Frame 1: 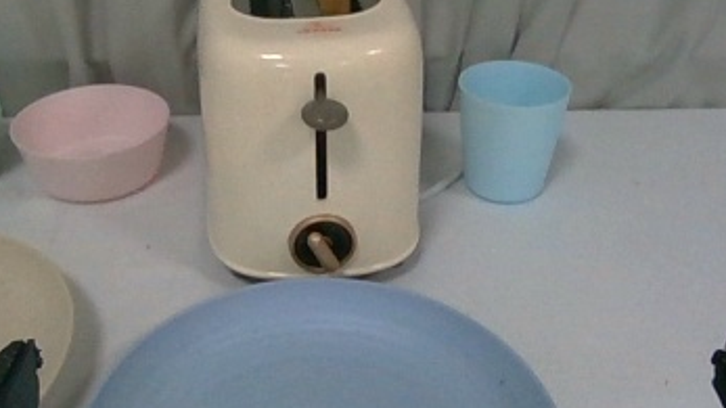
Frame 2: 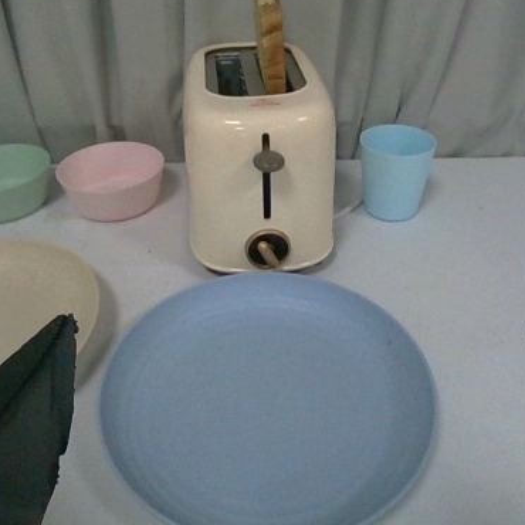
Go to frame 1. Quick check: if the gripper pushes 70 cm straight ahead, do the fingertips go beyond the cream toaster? yep
